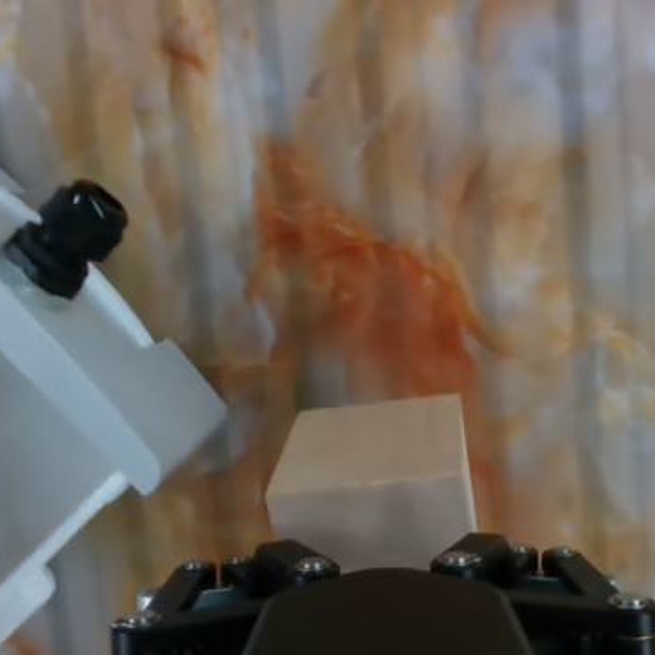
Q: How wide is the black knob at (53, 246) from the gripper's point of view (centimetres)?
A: About 2.4 cm.
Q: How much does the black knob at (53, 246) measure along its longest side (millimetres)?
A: About 38 mm.
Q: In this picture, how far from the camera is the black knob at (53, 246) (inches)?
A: About 10.6 in.
